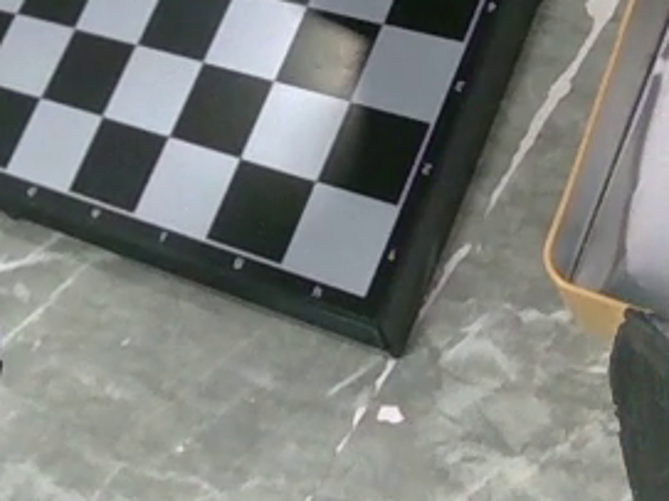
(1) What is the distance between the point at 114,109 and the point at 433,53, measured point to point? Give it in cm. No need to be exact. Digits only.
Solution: 13
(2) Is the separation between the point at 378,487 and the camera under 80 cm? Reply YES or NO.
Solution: YES
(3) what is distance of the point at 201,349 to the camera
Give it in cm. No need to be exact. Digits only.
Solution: 39
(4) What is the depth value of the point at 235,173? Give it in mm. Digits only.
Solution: 385
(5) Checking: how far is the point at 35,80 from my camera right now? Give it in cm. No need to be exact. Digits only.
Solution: 43
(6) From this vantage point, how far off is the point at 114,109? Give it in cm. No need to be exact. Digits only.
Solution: 41
